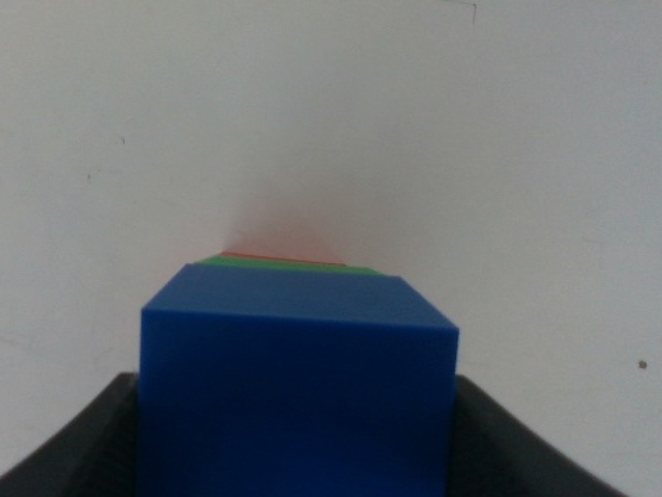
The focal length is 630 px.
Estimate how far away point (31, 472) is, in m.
0.08
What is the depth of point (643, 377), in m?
0.23
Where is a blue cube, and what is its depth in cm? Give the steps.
Pixel: (298, 363)
Edge pixels: (139, 383), (452, 389)
Apparent size = √((452 - 139)² + (389 - 383)²) = 313 px
Physical size ≈ 5.2 cm
Distance = focal length × physical size / apparent size = 630 × 5.2 / 313 = 10.5 cm
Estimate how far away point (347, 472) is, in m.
0.11
